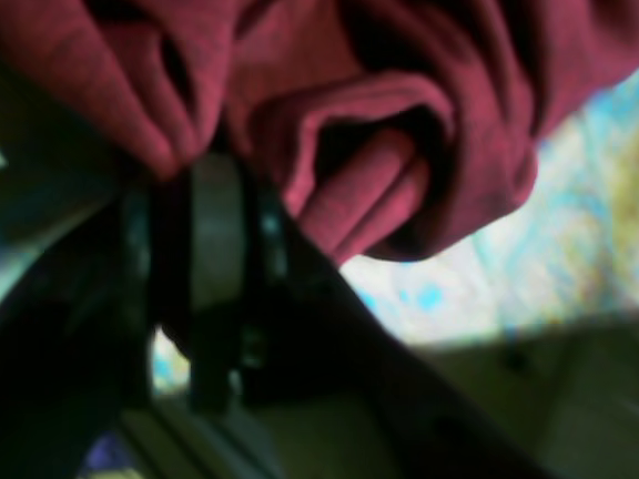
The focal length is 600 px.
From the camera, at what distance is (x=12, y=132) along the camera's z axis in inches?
4.87

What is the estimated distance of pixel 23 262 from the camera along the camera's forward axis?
0.133 metres

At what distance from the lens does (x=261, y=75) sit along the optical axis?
0.142 metres

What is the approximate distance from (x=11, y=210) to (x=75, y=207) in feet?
0.050

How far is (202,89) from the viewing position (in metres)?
0.119

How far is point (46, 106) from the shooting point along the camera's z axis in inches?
5.01

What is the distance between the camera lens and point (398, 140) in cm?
15.5

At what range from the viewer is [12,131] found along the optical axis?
0.124m

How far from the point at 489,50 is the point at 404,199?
4.4cm

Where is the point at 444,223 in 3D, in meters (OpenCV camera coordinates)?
(0.031, -0.004, 0.166)

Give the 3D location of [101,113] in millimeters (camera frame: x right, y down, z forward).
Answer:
(-40, -23, 106)

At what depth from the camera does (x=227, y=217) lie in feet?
0.313

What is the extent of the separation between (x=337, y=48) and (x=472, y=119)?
0.122ft

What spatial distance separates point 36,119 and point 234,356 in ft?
0.243

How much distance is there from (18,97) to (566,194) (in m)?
0.217

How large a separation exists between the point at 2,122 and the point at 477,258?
18.0 cm

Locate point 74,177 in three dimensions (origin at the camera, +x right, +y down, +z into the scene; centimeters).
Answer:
(-5.8, -1.5, 13.5)

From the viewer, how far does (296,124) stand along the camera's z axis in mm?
136
